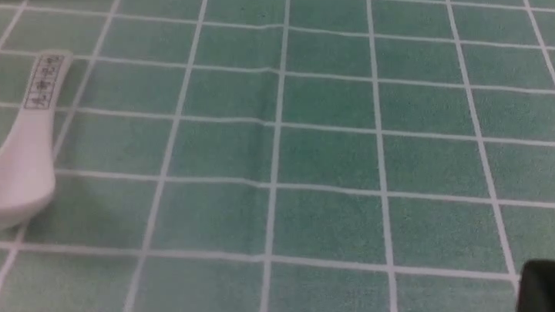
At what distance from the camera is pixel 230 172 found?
0.31m

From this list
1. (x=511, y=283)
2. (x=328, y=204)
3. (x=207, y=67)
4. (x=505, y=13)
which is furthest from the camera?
(x=505, y=13)

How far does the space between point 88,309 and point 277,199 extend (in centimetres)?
8.7

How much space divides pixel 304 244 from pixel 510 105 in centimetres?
14.3

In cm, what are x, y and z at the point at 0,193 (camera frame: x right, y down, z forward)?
(-10.7, 1.4, 28.0)

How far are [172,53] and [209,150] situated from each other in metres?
0.07

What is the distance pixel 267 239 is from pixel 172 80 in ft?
0.36

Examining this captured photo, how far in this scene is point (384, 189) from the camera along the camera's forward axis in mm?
307

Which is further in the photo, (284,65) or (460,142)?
(284,65)

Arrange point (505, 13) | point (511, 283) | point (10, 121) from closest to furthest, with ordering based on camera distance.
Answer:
1. point (511, 283)
2. point (10, 121)
3. point (505, 13)

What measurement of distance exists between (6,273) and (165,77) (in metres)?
0.13

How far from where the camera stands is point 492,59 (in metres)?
0.38

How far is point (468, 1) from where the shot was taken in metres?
0.42

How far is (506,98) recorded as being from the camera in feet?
1.17

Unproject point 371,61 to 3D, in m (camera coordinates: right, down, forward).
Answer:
(0.051, -0.051, 0.373)

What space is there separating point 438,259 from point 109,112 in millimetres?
166

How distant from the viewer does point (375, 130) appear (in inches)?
13.18

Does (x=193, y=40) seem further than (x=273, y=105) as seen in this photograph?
Yes

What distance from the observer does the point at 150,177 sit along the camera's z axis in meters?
0.31

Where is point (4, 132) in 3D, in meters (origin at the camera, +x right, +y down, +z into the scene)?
(-0.122, -0.011, 0.323)

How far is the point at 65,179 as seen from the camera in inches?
12.02

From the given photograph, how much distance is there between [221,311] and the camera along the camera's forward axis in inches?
10.29
